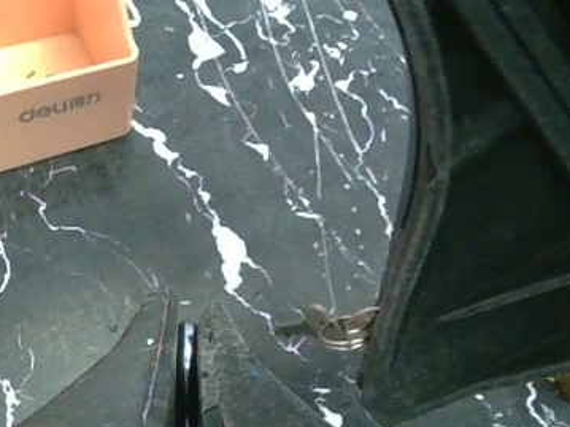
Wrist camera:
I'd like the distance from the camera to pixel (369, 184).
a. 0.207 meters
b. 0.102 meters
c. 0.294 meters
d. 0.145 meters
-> c
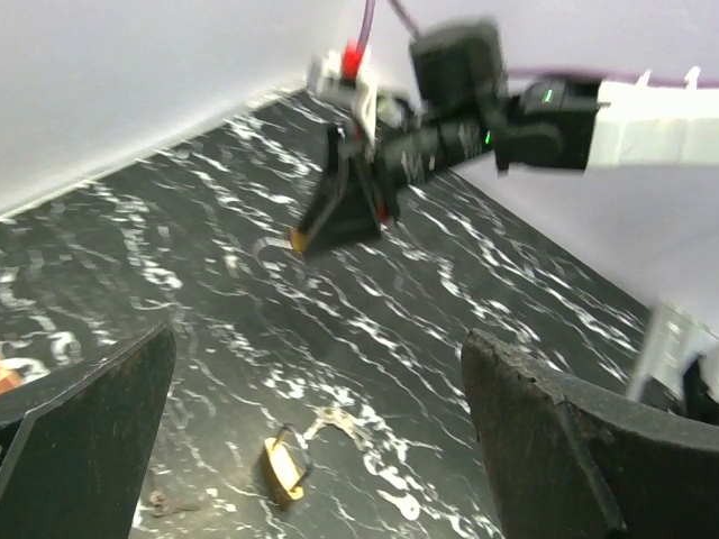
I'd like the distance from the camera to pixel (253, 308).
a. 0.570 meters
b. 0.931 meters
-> a
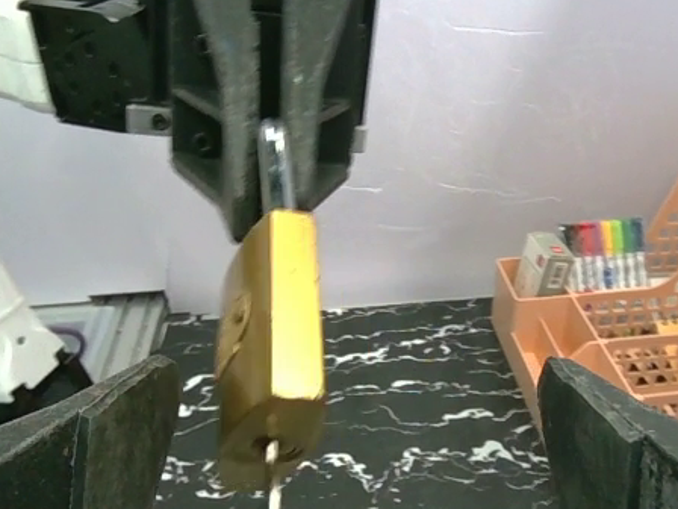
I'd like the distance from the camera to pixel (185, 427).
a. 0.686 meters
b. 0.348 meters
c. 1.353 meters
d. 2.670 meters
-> a
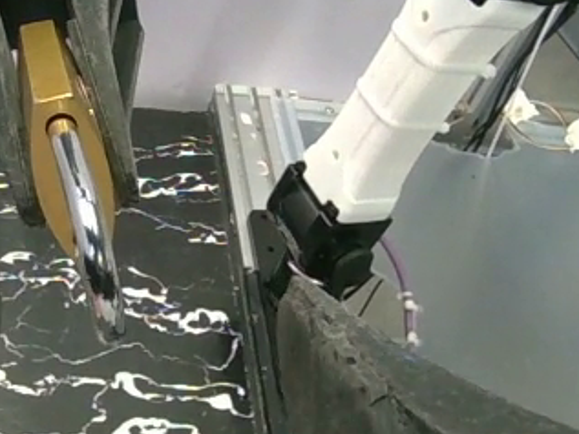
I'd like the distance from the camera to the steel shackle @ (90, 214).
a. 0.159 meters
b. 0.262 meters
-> a
